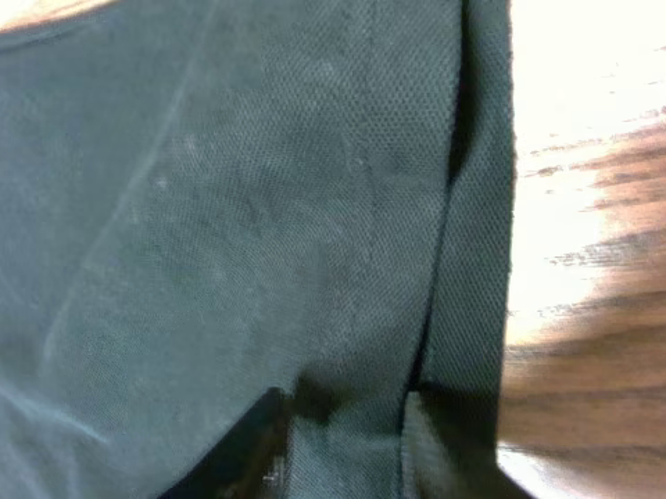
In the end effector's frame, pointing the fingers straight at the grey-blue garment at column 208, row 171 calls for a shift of 3.5 centimeters left and 4.1 centimeters up.
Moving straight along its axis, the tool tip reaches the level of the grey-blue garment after 4.2 centimeters.
